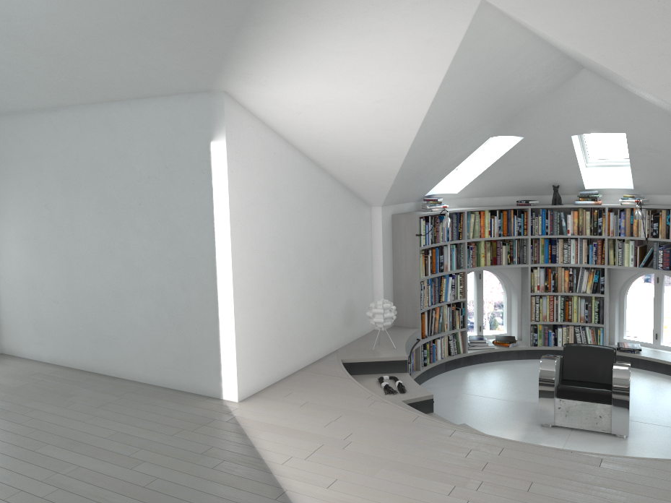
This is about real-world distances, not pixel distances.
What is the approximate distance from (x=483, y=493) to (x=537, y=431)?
275 cm

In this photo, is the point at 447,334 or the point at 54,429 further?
the point at 447,334

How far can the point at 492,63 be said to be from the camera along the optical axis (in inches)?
183

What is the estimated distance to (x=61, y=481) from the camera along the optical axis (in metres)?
4.17

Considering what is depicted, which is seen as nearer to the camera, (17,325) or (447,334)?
(17,325)

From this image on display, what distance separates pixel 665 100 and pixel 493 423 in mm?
3712

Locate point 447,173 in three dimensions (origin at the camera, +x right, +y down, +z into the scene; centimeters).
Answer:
(132, -93, 758)

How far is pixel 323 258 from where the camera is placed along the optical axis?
6.60 m

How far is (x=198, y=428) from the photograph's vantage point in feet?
16.3

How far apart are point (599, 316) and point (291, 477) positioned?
5.66m

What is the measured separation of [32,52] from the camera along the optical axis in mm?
5036

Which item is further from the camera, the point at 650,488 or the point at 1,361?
the point at 1,361

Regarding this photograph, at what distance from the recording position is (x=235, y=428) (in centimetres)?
495

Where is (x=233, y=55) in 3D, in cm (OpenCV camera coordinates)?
(-73, -140, 453)

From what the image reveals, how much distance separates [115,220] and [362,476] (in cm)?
334

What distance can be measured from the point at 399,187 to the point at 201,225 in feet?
8.08

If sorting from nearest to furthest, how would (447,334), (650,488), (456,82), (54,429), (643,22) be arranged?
(643,22) < (650,488) < (456,82) < (54,429) < (447,334)

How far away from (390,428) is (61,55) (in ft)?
12.7

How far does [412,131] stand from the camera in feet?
17.3

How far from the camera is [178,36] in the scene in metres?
4.40

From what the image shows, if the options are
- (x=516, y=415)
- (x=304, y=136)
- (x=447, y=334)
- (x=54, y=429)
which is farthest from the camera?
(x=447, y=334)

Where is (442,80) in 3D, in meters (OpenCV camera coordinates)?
(0.74, -1.18, 4.39)

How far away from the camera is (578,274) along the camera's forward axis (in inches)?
338
